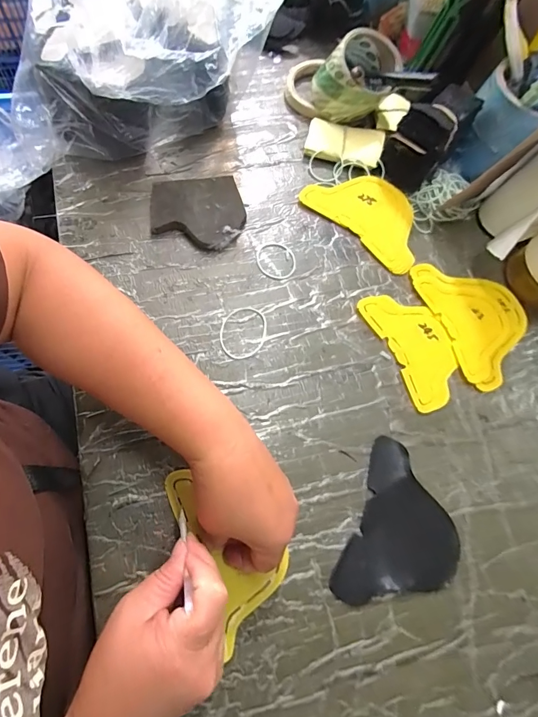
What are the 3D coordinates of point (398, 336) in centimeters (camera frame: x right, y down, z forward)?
(12.7, -3.0, 44.5)

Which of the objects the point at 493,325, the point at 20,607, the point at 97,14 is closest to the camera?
the point at 20,607

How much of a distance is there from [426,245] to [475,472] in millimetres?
246

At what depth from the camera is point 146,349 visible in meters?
0.27

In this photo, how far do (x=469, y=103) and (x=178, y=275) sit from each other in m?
0.38

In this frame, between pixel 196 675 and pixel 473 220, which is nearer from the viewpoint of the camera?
pixel 196 675

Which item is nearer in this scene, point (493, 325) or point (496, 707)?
point (496, 707)

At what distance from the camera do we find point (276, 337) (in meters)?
0.42

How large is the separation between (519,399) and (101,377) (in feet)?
1.34

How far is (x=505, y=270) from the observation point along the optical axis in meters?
0.49

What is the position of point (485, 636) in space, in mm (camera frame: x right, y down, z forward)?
(165, 220, 390)

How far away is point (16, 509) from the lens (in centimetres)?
22.6

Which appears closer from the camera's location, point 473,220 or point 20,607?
point 20,607

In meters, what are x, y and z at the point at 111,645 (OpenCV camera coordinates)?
(-0.105, 0.180, 0.255)

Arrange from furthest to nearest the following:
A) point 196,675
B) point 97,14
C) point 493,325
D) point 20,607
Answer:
point 493,325 → point 97,14 → point 196,675 → point 20,607

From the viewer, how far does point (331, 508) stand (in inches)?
15.30

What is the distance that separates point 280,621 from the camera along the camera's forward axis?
355mm

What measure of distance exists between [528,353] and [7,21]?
4.680 feet

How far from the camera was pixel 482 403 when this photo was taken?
446 millimetres

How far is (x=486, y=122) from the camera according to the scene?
45.6cm

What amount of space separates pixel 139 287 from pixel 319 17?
46.3cm

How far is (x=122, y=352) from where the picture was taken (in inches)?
10.41

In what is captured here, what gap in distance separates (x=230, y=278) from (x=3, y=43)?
1.22 m
